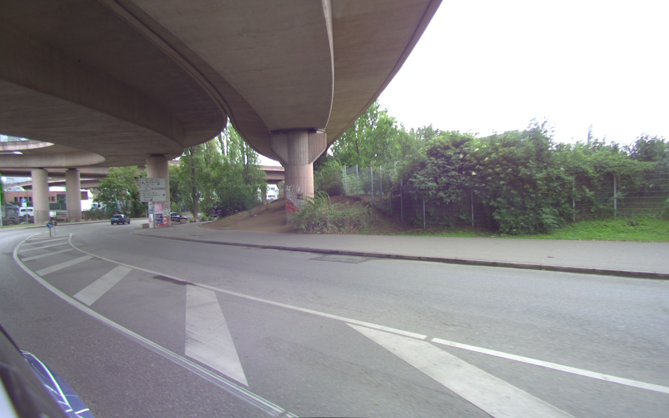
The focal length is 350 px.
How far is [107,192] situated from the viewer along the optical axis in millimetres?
66568

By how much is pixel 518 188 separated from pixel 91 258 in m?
16.2

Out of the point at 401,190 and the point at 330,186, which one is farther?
the point at 330,186

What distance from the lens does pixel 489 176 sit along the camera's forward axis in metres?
14.3

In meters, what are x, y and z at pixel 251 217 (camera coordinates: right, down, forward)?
(-6.70, 0.82, 29.97)

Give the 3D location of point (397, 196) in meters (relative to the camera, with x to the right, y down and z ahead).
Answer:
(3.63, -0.58, 18.54)

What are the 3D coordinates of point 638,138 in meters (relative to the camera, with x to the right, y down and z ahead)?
(12.24, -2.66, 13.78)

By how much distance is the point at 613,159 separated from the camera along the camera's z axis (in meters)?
13.1

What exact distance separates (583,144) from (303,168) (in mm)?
15003

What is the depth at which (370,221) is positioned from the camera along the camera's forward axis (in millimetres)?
19406

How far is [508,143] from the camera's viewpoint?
47.2 ft

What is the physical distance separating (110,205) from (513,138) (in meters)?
72.3

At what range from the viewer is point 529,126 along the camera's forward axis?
1338 cm

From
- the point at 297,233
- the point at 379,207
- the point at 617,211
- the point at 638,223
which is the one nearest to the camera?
the point at 638,223

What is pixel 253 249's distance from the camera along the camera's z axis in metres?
14.3

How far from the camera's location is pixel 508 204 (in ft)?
45.6

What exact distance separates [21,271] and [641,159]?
2105 centimetres

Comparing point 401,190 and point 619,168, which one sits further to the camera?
point 401,190

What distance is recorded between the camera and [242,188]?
38128 millimetres

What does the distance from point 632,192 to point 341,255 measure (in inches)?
499

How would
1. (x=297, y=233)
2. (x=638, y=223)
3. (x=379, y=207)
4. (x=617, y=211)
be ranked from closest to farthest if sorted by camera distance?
(x=638, y=223) < (x=617, y=211) < (x=297, y=233) < (x=379, y=207)

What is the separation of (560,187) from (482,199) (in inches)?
108

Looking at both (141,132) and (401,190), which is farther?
(141,132)
